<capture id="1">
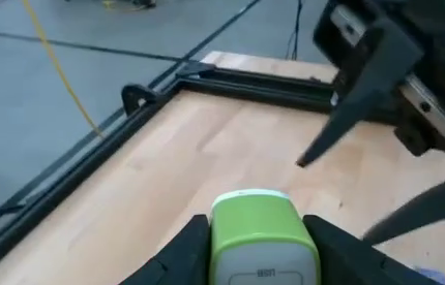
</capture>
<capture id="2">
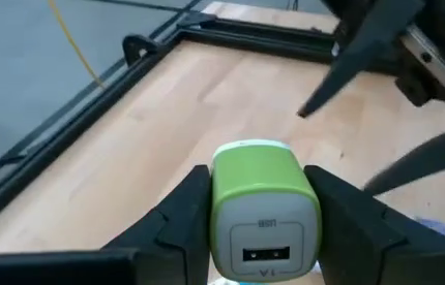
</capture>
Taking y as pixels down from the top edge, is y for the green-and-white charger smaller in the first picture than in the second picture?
No
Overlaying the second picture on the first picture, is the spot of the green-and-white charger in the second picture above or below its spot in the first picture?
Above
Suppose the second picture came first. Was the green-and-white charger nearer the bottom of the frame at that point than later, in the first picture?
No
